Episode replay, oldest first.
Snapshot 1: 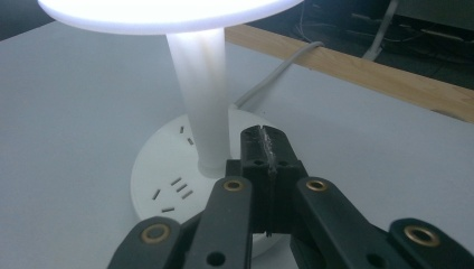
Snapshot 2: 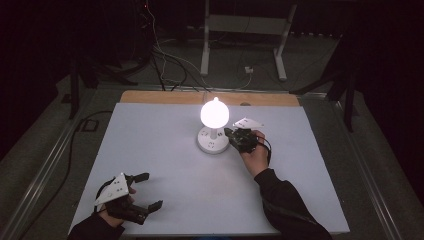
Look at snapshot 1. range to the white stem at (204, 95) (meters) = 0.110
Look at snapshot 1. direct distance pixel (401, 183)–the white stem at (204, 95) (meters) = 0.172
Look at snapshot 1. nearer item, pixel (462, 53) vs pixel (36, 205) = pixel (36, 205)
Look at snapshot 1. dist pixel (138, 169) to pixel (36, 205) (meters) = 0.088
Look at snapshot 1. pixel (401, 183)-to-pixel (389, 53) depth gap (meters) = 1.417
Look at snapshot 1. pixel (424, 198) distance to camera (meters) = 0.179
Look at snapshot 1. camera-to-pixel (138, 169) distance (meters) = 0.165
